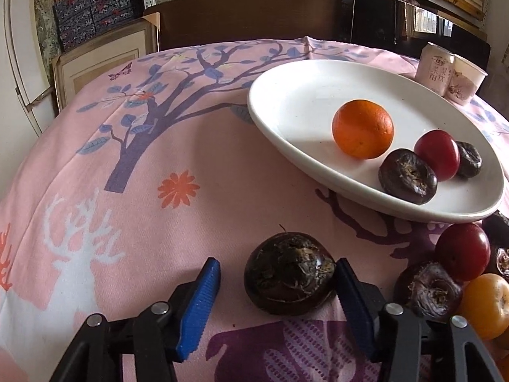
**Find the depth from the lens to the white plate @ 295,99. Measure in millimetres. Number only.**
219

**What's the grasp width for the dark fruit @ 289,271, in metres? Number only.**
0.041

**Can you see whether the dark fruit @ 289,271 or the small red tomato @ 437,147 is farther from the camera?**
small red tomato

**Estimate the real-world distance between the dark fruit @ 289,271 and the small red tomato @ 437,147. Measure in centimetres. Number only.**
13.7

